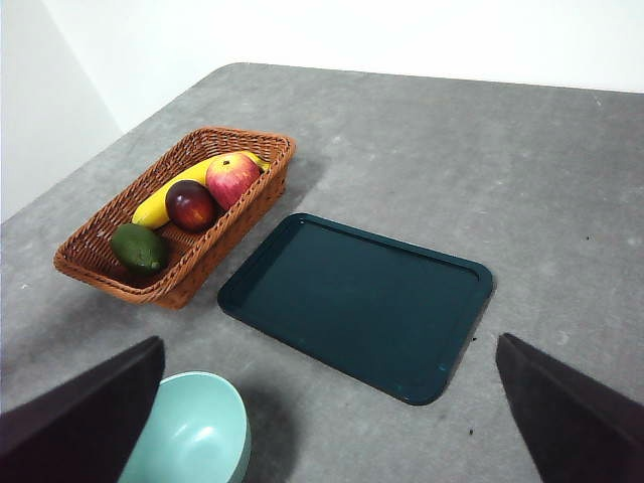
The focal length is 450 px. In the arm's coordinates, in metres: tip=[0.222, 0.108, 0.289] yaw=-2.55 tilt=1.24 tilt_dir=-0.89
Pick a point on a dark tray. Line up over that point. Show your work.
Dark tray: at (357, 303)
Where the gripper would land: below the image
Offset right in the image ≈ -0.036 m
Offset up in the image ≈ 0.241 m
Image right, in the arm's axes = (cos(yaw), sin(yaw)) = (cos(-2.55), sin(-2.55)) = (-0.830, -0.558)
Image up, in the arm's axes = (-sin(yaw), cos(yaw)) = (0.558, -0.830)
Move = offset right × image right + offset up × image up = -0.036 × (-0.830, -0.558) + 0.241 × (0.558, -0.830) = (0.164, -0.180) m
Target = tip + move = (0.222, 0.108) + (0.164, -0.180) = (0.386, -0.072) m
Length of the move = √(0.164² + (-0.180)²) = 0.244 m
Lined up already (within 0.02 m)? 0.244 ≥ 0.02, so no
